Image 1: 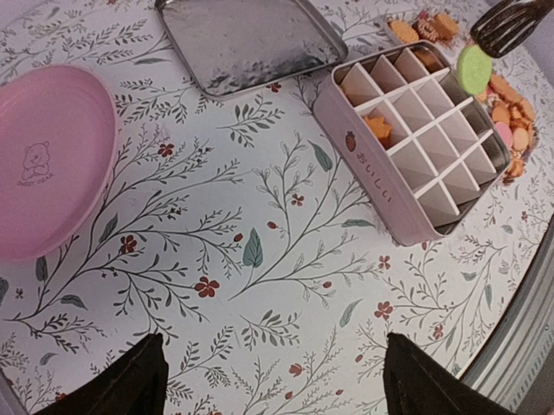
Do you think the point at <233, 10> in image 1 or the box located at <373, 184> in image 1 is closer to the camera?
the box located at <373, 184> in image 1
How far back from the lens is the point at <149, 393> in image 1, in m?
around 0.078 m
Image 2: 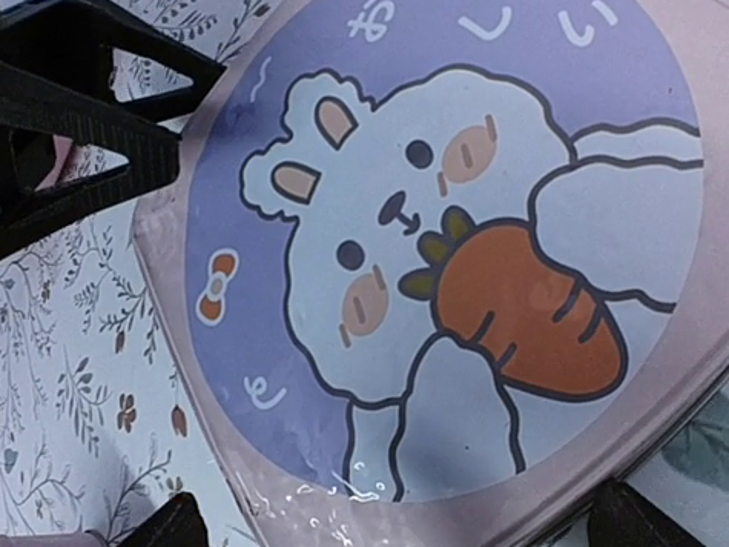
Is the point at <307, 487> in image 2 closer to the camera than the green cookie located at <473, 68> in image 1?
yes
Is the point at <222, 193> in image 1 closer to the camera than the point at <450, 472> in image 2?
no
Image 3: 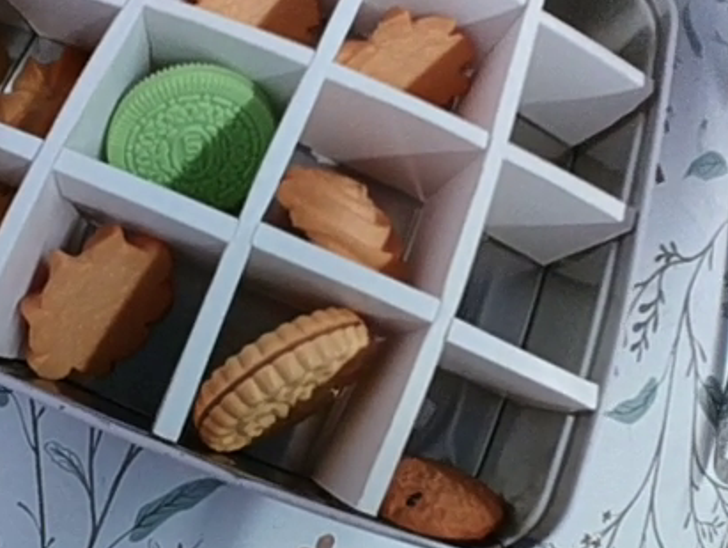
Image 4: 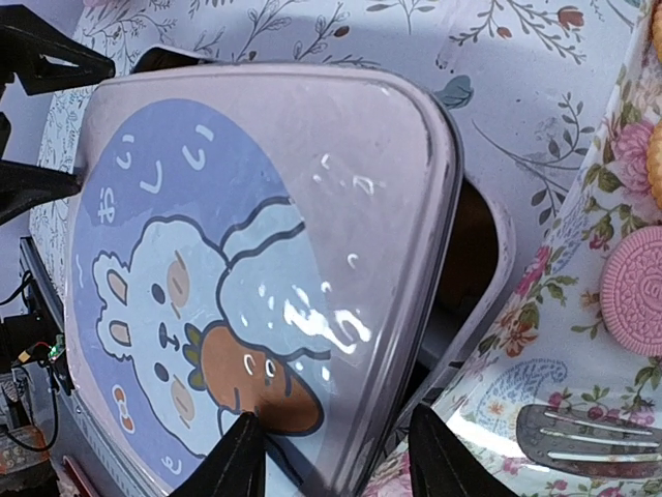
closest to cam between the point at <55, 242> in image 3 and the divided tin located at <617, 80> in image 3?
the point at <55, 242> in image 3
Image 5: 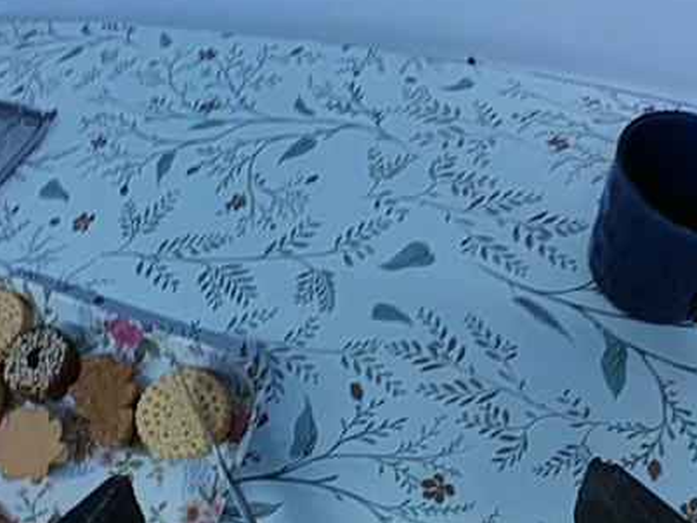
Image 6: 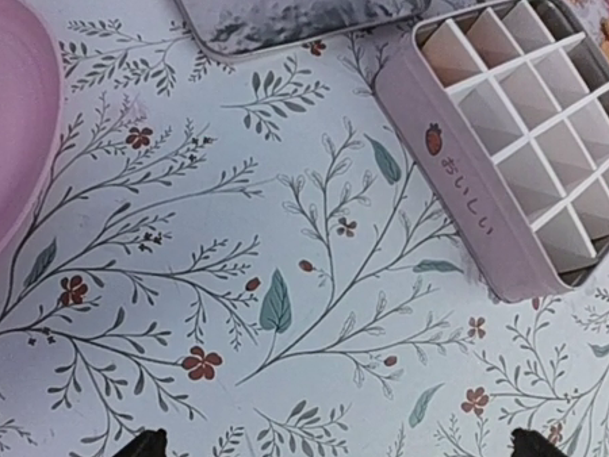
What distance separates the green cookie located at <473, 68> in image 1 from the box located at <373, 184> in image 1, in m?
around 0.138 m
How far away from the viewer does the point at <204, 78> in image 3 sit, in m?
around 0.135 m
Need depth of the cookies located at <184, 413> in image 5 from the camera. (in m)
around 0.272 m
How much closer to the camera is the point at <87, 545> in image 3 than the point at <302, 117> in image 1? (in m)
0.139 m
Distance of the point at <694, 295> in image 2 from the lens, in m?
around 0.087 m
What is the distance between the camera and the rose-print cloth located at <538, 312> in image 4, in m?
around 0.111 m
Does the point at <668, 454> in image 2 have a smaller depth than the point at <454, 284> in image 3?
yes
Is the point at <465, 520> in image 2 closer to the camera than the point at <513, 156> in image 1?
yes
